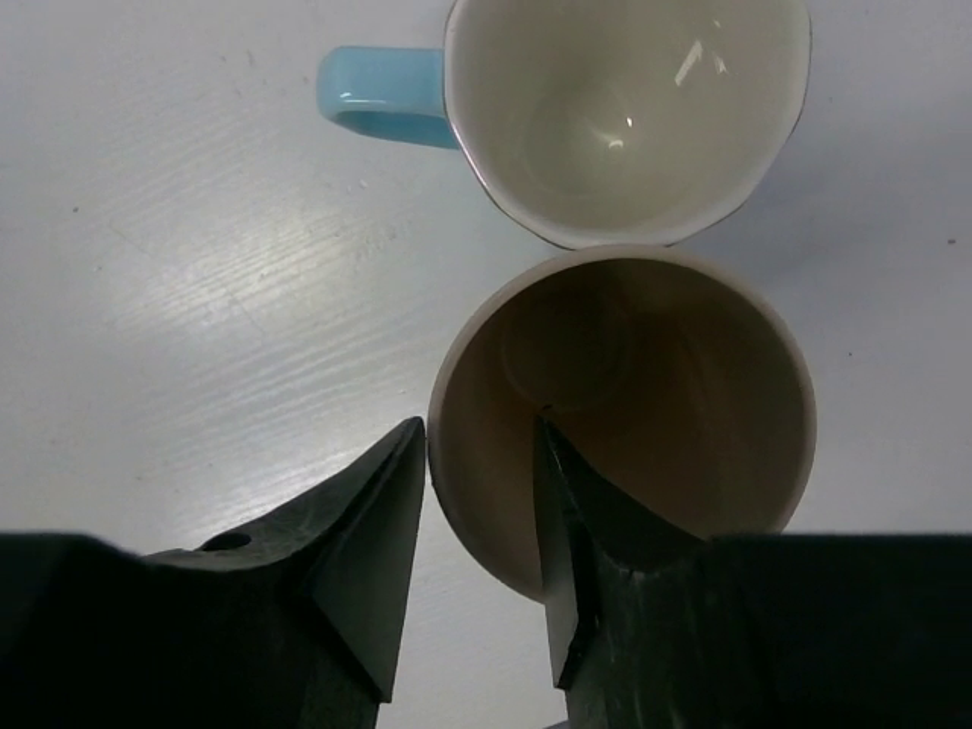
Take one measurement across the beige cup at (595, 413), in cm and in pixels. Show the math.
True size ≈ 8.8 cm
Edges: (430, 461), (799, 355)
Size in pixels = √((799 − 430)² + (461 − 355)²) = 384 px
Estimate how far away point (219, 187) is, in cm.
24.8
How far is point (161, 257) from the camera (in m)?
0.253
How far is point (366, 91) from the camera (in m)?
0.147
